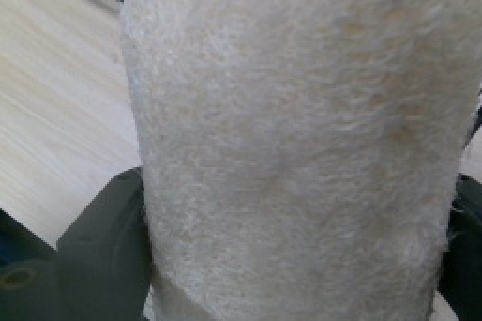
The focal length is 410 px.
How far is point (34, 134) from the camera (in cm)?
29.2
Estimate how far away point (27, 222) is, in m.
0.312
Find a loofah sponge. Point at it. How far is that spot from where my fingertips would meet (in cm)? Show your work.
Where the fingertips would meet: pixel (282, 198), depth ≈ 11.2 cm
Loofah sponge: pixel (304, 66), depth ≈ 5.2 cm
Forward = object depth - fingertip depth = 5.2 - 11.2 = -6.0 cm
Right of the fingertips ≈ -0.2 cm
Down from the fingertips ≈ -2.1 cm
Distance = √(forward² + right² + down²) = √((-6.0)² + (-0.2)² + (-2.1)²) = 6.4 cm
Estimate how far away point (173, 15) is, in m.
0.055
